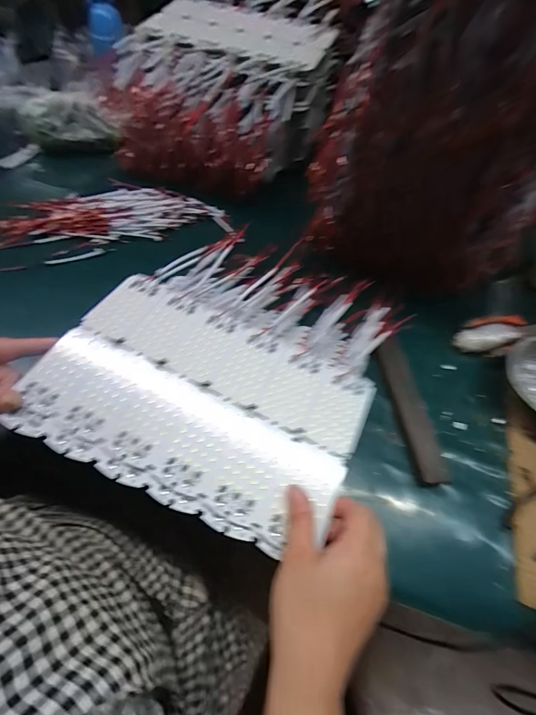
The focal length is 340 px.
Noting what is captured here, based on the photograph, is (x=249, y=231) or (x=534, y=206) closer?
(x=534, y=206)

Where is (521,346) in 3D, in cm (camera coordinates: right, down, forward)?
(32.1, -1.4, 42.4)

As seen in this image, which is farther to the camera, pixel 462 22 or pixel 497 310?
pixel 497 310

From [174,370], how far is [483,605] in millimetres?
359

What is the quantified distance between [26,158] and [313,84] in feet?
1.762

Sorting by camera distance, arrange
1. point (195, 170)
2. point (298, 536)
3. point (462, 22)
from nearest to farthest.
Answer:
1. point (298, 536)
2. point (462, 22)
3. point (195, 170)

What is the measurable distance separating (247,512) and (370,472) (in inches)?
6.01

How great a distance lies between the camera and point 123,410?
302mm

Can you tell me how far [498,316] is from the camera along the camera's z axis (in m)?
0.467

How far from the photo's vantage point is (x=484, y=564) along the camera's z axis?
31.5cm

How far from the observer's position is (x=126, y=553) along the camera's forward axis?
33.1cm

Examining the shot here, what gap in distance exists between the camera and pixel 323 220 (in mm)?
545

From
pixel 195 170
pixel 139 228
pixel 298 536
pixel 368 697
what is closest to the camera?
pixel 298 536

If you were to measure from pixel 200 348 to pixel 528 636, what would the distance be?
388 mm

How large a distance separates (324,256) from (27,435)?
17.98 inches

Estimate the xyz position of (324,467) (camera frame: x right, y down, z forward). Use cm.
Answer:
(5.0, 9.9, 29.7)

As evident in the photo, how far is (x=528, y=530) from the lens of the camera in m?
0.328

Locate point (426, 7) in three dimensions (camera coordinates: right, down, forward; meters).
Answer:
(0.153, -0.338, 0.333)

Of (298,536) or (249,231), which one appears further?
(249,231)

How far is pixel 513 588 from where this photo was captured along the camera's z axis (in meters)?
0.302

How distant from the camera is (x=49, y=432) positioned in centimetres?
29.2

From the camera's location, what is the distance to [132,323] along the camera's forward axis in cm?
35.5

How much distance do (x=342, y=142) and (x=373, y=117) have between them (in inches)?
1.76
